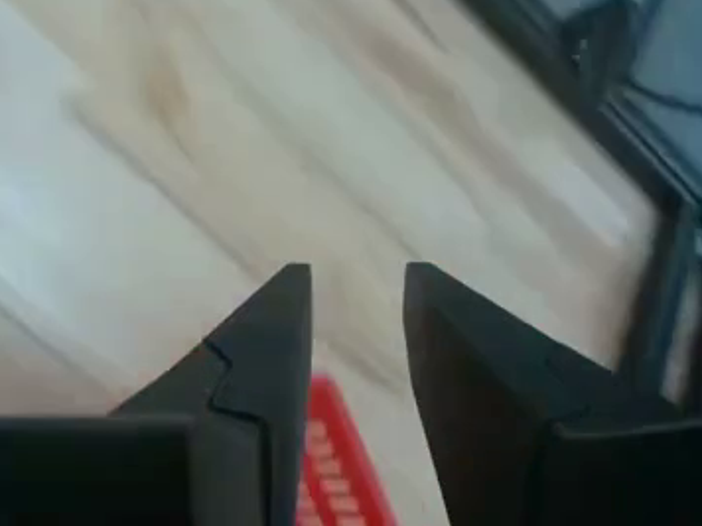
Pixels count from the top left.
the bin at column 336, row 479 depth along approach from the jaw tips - 3.3 inches.
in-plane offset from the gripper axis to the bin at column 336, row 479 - 0.1 inches to the right and 5.1 inches down.
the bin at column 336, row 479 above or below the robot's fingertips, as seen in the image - Below.
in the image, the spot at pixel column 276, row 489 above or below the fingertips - Below.
